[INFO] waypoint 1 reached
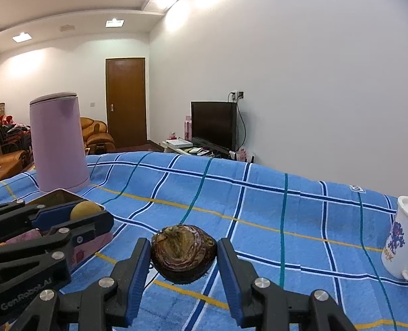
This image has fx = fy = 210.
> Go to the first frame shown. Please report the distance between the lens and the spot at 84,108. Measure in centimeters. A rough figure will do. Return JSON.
{"value_cm": 366}
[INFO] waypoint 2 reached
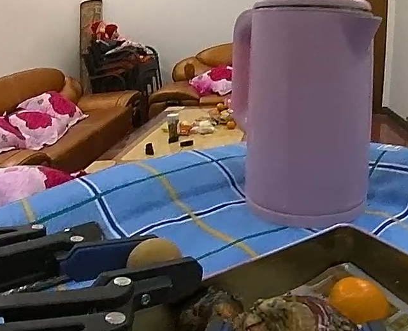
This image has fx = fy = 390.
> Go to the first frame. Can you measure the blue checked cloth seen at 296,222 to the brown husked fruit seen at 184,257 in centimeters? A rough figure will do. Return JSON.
{"value_cm": 26}
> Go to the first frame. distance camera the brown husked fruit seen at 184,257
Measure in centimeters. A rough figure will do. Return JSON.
{"value_cm": 11}
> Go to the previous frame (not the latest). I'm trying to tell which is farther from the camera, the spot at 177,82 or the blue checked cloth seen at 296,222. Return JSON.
{"value": "spot at 177,82"}
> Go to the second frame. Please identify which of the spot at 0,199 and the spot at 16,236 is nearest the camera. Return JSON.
{"value": "spot at 16,236"}
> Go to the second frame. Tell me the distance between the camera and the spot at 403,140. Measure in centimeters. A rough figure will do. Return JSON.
{"value_cm": 321}
